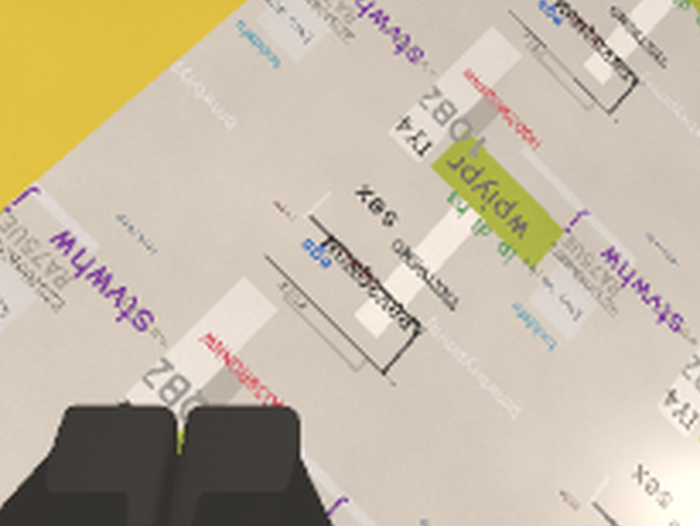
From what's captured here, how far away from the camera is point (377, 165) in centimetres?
20.3

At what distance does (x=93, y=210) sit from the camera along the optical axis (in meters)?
0.180

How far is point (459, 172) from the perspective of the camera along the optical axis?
21.0cm

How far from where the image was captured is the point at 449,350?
20.0 centimetres
